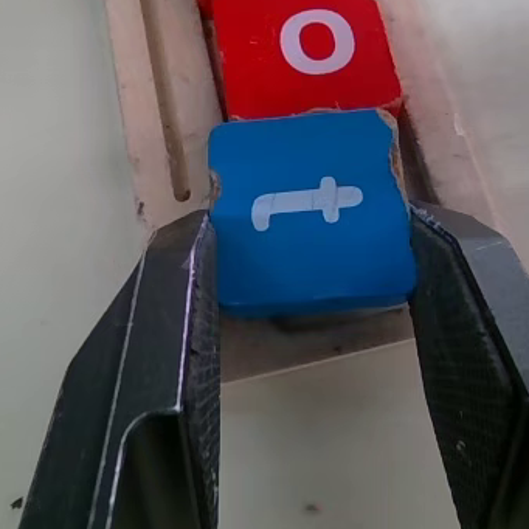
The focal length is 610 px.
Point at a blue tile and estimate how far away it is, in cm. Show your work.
Location: (311, 211)
Edges: (300, 116), (319, 312)
Apparent size = √((319 − 300)² + (312 − 116)²) = 197 px
Real size ≈ 3.1 cm
Distance from the camera = focal length × real size ÷ apparent size = 610 × 3.1 ÷ 197 = 9.6 cm
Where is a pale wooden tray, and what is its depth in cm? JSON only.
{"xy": [168, 98], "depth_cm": 11.7}
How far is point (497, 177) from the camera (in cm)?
11.1
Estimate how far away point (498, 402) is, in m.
0.061
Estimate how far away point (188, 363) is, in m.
0.064
